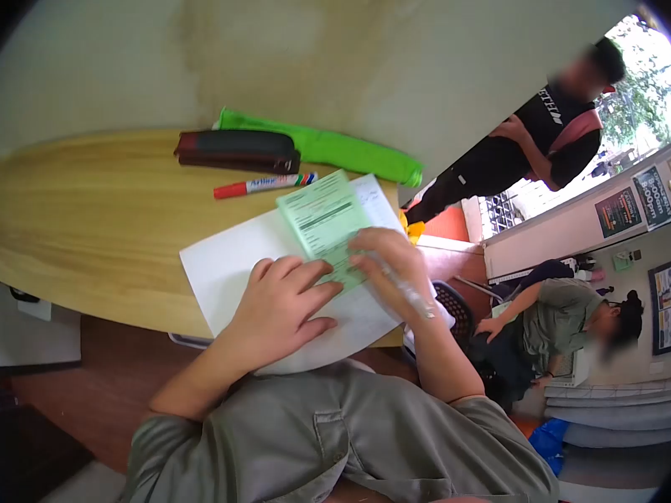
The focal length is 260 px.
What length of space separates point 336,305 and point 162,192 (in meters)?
0.27

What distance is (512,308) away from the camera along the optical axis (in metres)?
1.00

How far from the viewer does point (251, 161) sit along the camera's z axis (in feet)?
1.06

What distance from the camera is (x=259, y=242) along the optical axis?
30.5cm

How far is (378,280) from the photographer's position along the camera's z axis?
0.28m

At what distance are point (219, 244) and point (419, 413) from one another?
11.49 inches

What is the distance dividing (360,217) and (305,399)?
24.1cm

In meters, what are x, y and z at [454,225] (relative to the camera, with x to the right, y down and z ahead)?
(0.926, -0.210, 1.855)

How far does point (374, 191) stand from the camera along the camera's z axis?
0.38m

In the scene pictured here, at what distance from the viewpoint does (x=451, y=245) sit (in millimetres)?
1678

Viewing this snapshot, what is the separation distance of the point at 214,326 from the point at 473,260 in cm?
181.6

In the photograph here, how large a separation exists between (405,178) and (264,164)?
0.720 feet

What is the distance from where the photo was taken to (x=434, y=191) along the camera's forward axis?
3.936ft

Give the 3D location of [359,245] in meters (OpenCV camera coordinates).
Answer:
(0.028, -0.007, 0.293)

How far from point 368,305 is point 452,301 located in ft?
3.15

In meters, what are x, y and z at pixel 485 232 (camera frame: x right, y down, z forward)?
(1.184, -0.159, 1.790)

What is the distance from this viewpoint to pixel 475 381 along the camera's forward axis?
0.29 metres

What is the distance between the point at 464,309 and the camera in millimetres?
1114
